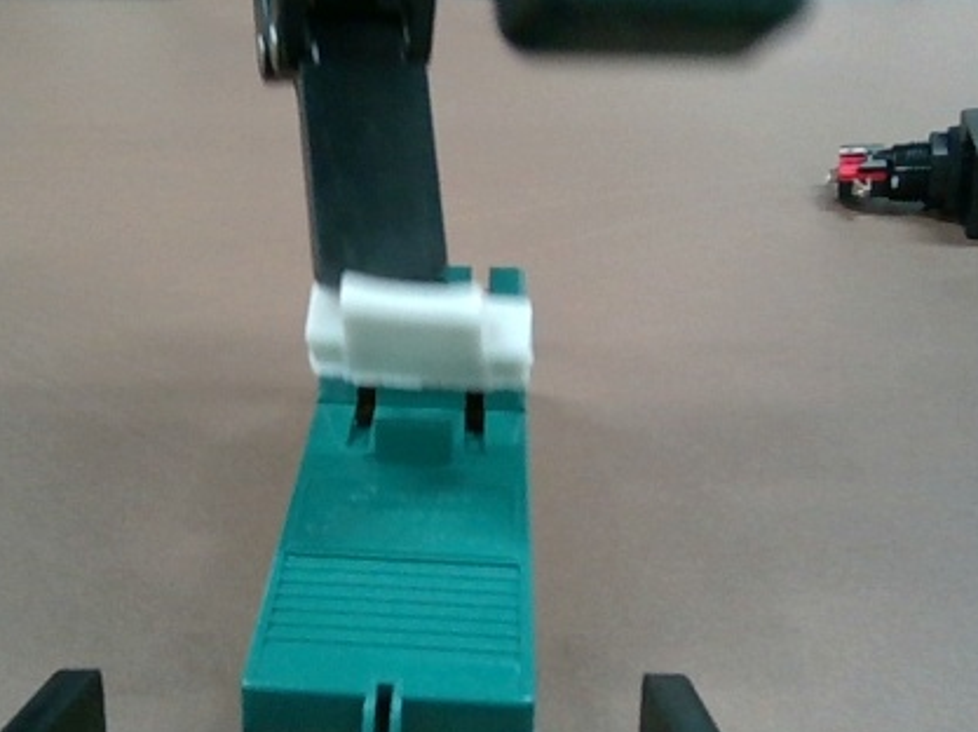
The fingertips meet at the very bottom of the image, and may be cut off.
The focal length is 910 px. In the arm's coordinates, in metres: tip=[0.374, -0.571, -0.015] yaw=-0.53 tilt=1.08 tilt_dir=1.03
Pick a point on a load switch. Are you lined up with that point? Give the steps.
Load switch: pixel (388, 604)
Spot straight below the gripper: (372, 724)
Offset right in the image: about 0.003 m
Offset up in the image: about -0.004 m
Image right, in the arm's axes = (cos(yaw), sin(yaw)) = (cos(-0.53), sin(-0.53)) = (0.863, -0.506)
Image up, in the arm's axes = (-sin(yaw), cos(yaw)) = (0.506, 0.863)
Move = offset right * image right + offset up * image up = 0.003 * (0.863, -0.506) + (-0.004) * (0.506, 0.863) = (0.001, -0.005) m
Target = tip + move = (0.374, -0.571) + (0.001, -0.005) = (0.375, -0.576) m
Distance to move = sqrt(0.001^2 + (-0.005)^2) = 0.005 m
Lined up (within 0.02 m)? 0.005 < 0.02, so yes
